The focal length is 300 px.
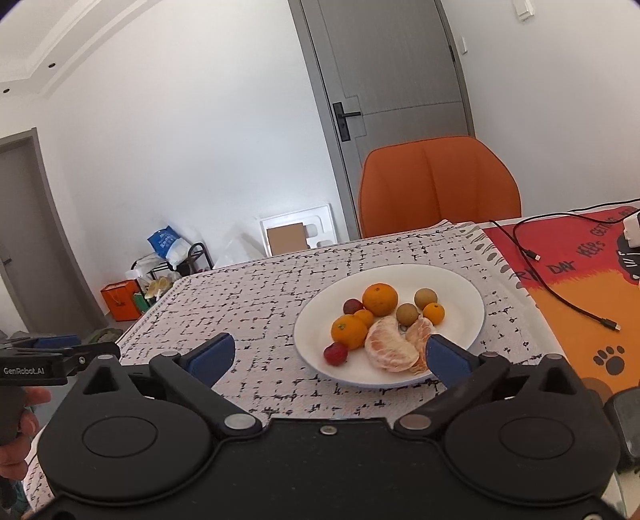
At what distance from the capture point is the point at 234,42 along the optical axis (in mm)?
1388

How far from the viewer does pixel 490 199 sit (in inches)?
29.11

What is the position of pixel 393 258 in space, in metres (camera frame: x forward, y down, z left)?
(0.484, -0.010, -0.106)

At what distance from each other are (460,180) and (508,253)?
1.431 ft

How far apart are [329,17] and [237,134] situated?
91.7 centimetres

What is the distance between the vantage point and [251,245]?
6.290 ft

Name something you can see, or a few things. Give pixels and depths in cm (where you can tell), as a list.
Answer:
- black cable (578,309)
- white plate (464,292): 30.8 cm

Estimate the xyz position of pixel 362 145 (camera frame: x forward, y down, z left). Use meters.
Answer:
(1.617, -0.686, -0.196)

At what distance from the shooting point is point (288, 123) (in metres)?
1.606

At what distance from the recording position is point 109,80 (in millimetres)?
1477

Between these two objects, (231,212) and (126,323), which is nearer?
(231,212)

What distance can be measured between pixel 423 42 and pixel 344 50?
462 mm

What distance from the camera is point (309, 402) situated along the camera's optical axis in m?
0.265

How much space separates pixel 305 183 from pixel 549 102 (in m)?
1.387

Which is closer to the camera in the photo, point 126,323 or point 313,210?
point 313,210

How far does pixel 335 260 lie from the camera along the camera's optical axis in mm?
539

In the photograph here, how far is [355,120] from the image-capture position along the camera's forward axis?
1.559 m
